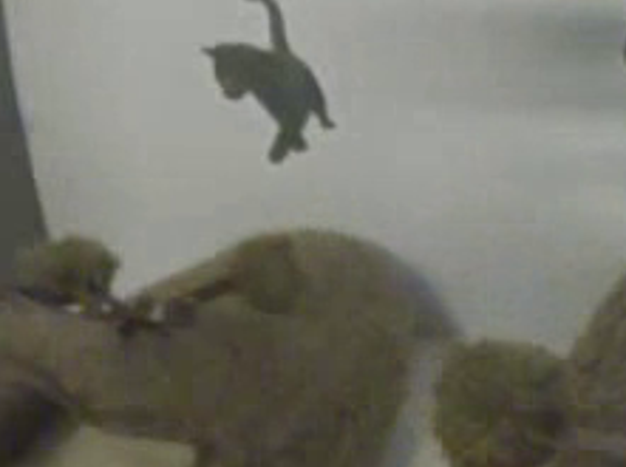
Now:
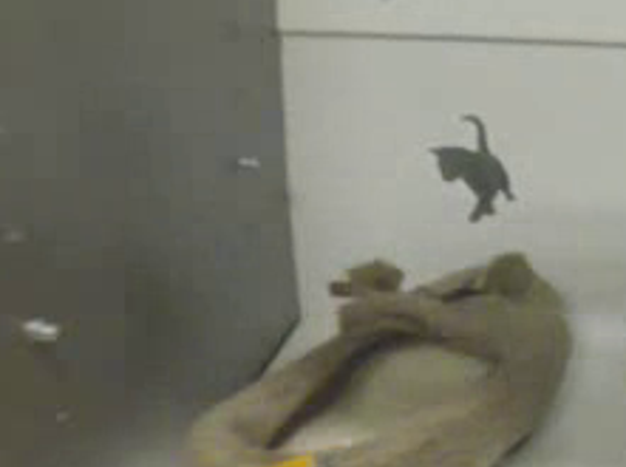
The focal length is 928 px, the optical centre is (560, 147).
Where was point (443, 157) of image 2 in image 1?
[222, 60]
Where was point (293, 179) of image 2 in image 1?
[20, 97]
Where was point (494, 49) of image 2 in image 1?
out of view
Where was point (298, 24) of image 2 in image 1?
out of view
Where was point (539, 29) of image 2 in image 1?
out of view
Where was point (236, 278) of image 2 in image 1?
out of view
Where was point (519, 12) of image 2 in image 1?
out of view
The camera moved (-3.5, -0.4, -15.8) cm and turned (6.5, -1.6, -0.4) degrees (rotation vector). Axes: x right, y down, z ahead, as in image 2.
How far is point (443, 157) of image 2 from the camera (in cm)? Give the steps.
Match in image 1: (222, 60)
Lens distortion: too large to triangulate
Depth ≈ 40.9 cm
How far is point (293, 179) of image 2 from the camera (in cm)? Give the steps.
Match in image 1: (20, 97)
Lens distortion: too large to triangulate
Depth ≈ 41.7 cm
